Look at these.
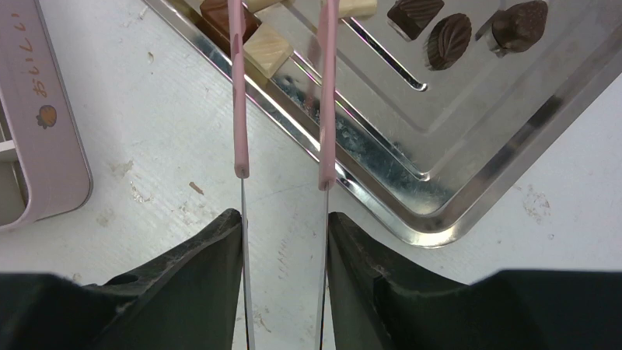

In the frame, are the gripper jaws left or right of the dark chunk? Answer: left
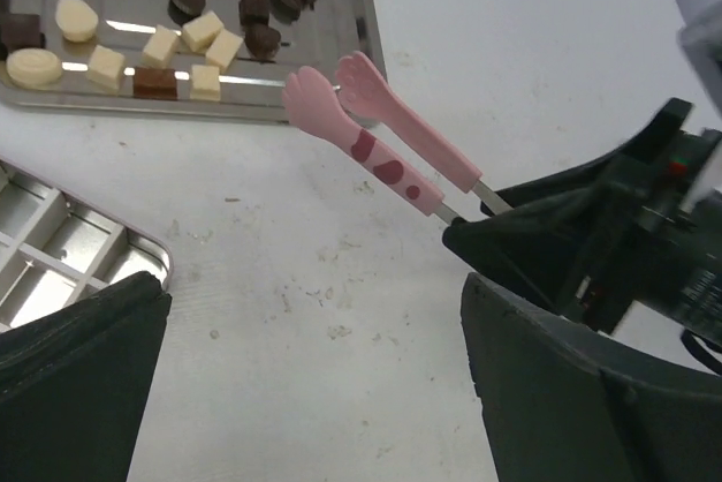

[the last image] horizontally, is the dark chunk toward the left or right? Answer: left
